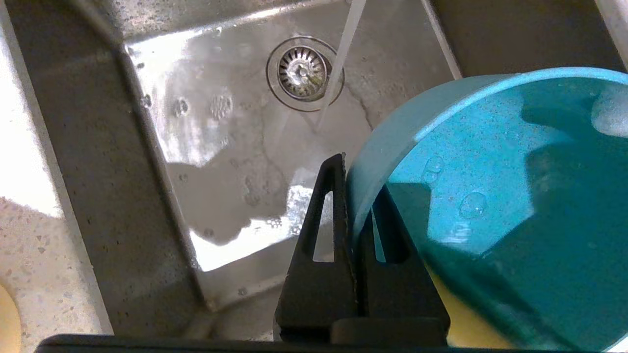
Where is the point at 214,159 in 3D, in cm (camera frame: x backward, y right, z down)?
(-43.5, -13.8, -2.8)

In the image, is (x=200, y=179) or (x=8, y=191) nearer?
(x=8, y=191)

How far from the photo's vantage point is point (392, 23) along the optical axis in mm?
516

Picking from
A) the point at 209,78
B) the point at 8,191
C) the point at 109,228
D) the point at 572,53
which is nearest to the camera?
the point at 8,191

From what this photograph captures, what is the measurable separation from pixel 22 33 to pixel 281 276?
1.162 feet

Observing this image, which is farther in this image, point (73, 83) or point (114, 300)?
point (73, 83)

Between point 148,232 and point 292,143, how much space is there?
22.0 centimetres

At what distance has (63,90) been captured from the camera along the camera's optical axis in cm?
25.9

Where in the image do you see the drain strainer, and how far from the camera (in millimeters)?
(303, 72), 480 millimeters

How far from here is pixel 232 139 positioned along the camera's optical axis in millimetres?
444

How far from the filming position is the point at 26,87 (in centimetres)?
21.5

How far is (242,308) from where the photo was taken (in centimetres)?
40.4

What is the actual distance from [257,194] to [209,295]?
0.475 ft

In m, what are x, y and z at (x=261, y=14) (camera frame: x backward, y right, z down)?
(-0.476, -0.081, -0.248)

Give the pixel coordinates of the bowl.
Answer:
[490,196]

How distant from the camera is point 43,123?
0.716ft

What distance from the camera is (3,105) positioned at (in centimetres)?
20.3

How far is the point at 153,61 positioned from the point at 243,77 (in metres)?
0.12

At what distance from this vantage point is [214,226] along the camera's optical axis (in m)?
0.42
